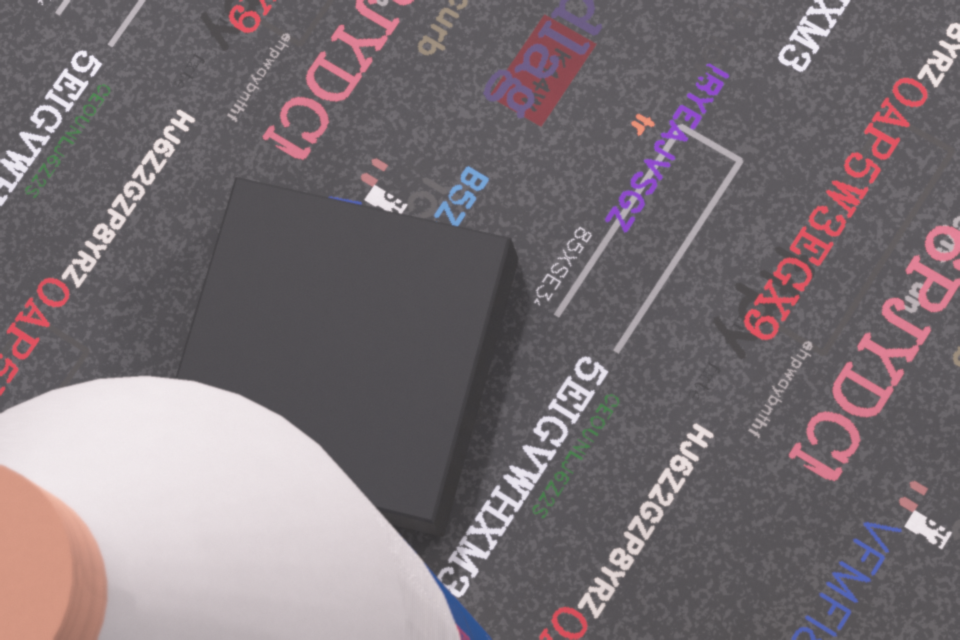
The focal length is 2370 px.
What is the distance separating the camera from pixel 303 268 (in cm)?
59.8

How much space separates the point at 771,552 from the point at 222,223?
0.162 metres

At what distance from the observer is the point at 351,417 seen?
0.587 meters

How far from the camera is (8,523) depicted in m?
0.287

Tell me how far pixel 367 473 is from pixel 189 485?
9.84 inches

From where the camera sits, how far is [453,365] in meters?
0.587

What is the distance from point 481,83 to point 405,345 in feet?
0.266

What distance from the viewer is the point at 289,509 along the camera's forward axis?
1.138ft

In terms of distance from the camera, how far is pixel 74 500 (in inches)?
12.35

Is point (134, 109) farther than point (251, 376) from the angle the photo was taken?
Yes

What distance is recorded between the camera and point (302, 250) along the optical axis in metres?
0.600

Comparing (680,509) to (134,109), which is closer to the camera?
(680,509)

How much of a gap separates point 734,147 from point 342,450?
13.0 centimetres

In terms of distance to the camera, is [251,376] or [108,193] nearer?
[251,376]

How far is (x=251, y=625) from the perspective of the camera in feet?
1.076

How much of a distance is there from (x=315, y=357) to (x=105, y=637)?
0.961ft

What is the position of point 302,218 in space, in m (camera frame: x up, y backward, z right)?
(0.026, -0.602, -0.045)

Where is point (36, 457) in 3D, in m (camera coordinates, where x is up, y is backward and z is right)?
(-0.019, -0.330, -0.062)

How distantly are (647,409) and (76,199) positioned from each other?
0.163 m

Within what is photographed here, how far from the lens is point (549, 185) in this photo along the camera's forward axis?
0.618 metres

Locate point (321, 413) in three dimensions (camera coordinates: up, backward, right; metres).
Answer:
(-0.023, -0.588, -0.039)
